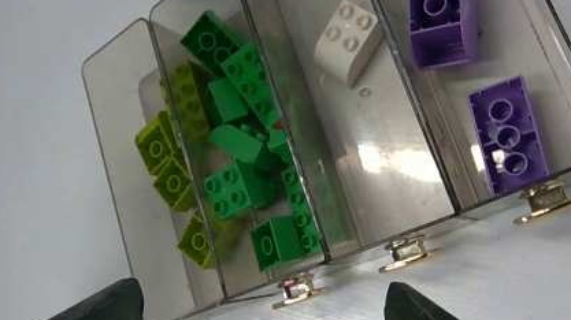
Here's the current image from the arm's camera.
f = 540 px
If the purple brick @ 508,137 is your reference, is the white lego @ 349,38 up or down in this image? up
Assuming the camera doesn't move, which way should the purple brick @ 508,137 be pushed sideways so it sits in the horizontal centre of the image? left
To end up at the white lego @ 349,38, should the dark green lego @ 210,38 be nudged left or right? right
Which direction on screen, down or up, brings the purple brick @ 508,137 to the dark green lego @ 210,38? up
